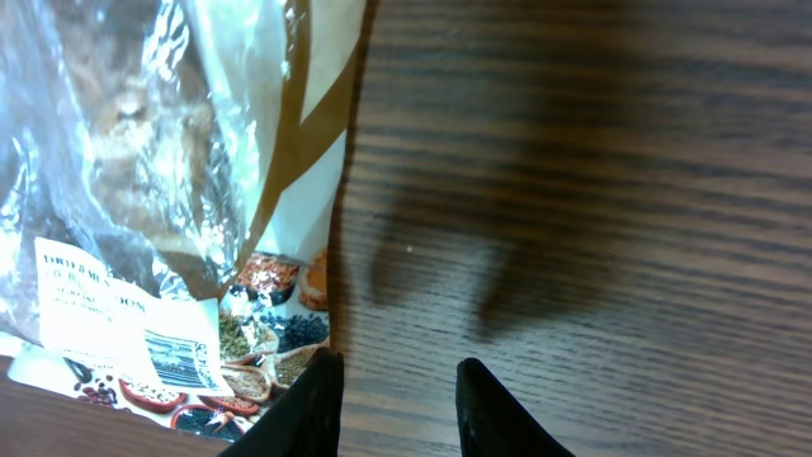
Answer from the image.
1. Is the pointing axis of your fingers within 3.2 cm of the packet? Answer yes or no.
no
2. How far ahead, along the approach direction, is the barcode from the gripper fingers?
1.6 cm
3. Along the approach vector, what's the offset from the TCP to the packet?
1.8 cm
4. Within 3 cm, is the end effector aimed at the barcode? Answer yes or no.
no
